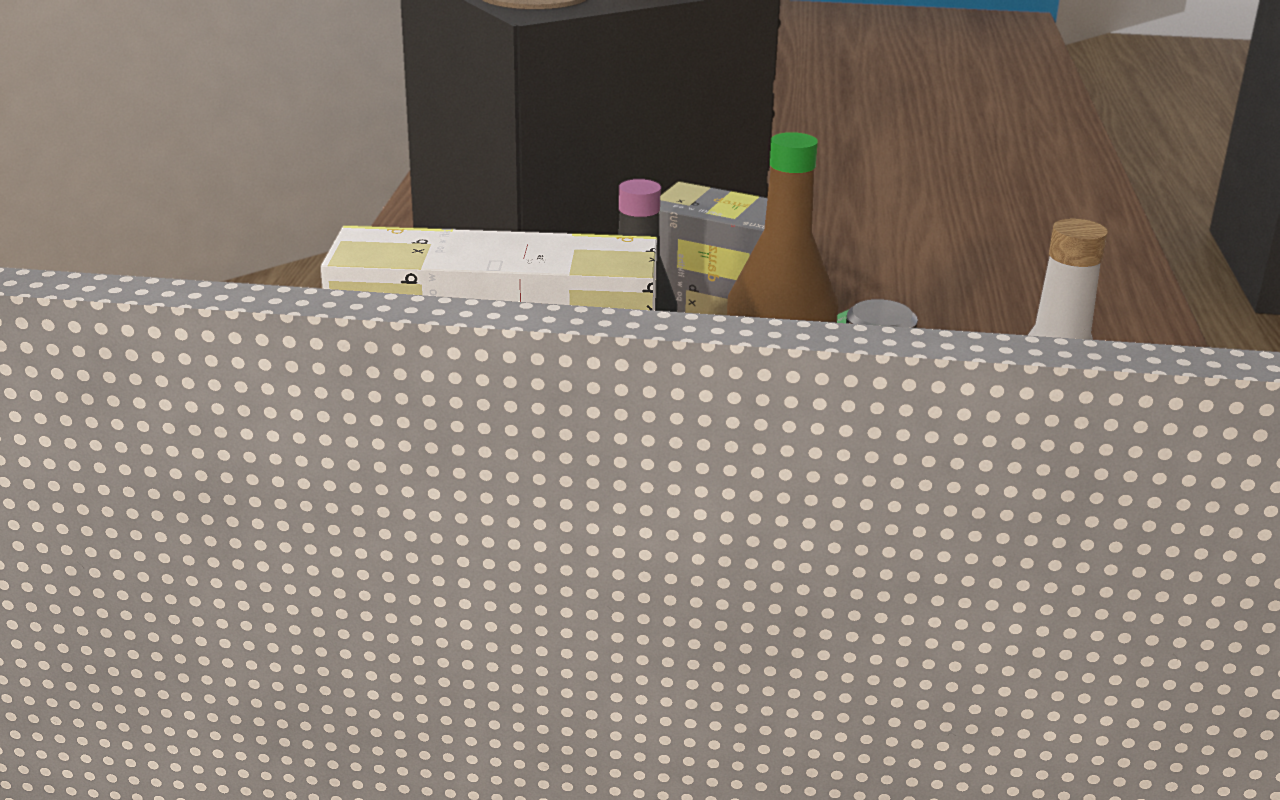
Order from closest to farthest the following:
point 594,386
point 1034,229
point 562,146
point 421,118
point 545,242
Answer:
point 594,386 → point 545,242 → point 562,146 → point 421,118 → point 1034,229

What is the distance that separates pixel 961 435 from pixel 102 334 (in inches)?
10.53

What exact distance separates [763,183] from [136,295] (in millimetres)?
1064

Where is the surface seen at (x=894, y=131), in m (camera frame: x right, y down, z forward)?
(0.321, -0.339, 1.921)

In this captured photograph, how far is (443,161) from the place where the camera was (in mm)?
1470

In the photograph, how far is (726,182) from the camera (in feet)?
4.794

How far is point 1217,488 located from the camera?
45.8cm

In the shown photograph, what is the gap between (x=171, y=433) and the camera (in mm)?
491

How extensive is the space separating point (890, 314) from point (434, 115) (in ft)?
1.771

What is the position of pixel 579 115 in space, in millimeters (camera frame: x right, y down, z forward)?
(-53, -251, 1341)

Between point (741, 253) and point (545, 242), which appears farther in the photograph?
point (741, 253)

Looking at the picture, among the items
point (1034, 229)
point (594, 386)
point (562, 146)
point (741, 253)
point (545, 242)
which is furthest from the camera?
point (1034, 229)

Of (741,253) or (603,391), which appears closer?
(603,391)

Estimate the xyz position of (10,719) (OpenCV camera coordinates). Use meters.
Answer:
(-0.232, 0.118, 0.560)

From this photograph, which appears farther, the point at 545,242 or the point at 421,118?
the point at 421,118

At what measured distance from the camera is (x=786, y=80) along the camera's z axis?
6.888ft

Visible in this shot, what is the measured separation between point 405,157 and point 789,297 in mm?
2703

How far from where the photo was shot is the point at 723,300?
4.036 ft

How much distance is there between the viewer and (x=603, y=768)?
54.0 centimetres

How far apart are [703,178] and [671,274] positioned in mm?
233

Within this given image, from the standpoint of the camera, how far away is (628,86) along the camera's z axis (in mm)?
1355

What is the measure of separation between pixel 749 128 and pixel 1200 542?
1028mm

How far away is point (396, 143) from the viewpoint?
3551 millimetres
